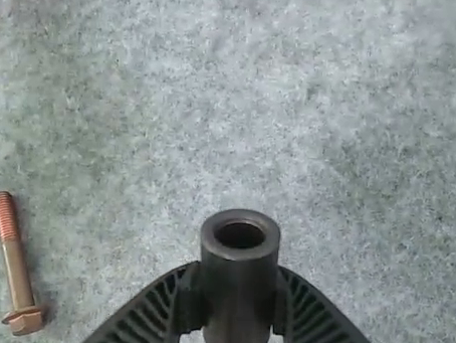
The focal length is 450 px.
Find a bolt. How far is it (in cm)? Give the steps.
Pixel: (14, 264)
Endpoints: (14, 202), (26, 334)
Size in pixels = sqrt((26 - 14)**2 + (334 - 202)**2) = 133 px
Physical size ~ 7.0 cm
Depth = focal length * physical size / size in pixels = 450 * 7.0 / 133 = 23.7 cm
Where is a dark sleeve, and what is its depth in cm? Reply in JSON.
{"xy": [239, 256], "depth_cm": 10.8}
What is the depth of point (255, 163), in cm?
21.8
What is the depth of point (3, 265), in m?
0.237
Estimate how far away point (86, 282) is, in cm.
22.5
